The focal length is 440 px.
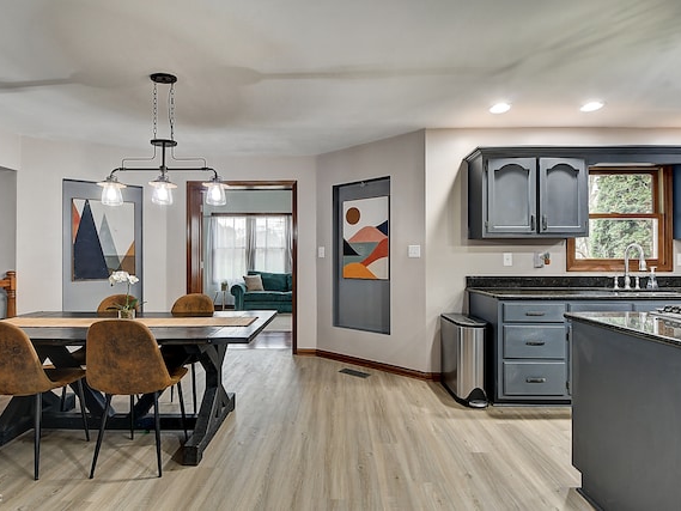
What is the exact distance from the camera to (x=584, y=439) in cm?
214

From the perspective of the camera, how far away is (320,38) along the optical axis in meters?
2.45

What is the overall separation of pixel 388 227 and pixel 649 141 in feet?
8.31

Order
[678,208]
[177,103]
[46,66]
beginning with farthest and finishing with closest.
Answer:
[678,208] → [177,103] → [46,66]

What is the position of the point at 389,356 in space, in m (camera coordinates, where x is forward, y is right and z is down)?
(4.51, 0.50, 1.03)

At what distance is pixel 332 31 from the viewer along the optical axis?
2.37 meters

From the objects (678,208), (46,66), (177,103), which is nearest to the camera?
(46,66)

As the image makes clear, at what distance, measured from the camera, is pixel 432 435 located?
2.90 meters

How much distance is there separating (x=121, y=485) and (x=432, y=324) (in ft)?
9.40

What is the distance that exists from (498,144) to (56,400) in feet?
13.7

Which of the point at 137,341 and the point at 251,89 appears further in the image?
the point at 251,89

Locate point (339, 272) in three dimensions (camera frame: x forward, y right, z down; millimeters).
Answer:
(5146, -16, 197)

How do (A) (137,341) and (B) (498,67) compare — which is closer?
(A) (137,341)

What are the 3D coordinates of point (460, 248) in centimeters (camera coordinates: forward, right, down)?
(420, 114, -7)

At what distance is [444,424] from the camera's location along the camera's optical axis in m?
3.10

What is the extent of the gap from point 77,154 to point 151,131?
1126 millimetres

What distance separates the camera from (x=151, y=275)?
16.8 feet

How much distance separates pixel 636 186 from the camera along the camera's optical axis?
164 inches

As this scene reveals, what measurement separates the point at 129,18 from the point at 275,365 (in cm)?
348

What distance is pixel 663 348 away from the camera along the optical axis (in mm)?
1601

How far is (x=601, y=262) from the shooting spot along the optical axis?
13.7 ft

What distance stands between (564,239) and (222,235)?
7118 millimetres
